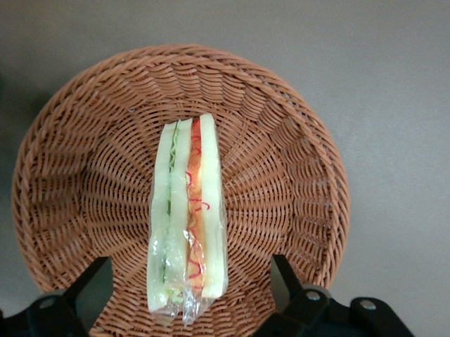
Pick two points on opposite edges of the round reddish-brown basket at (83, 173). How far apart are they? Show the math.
Real span ≈ 28.4 cm
Edges: (13, 190), (347, 190)
Span in the image = 347 - 13 = 334 px
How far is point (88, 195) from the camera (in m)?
0.277
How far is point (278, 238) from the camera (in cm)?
28.2
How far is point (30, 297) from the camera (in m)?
0.310
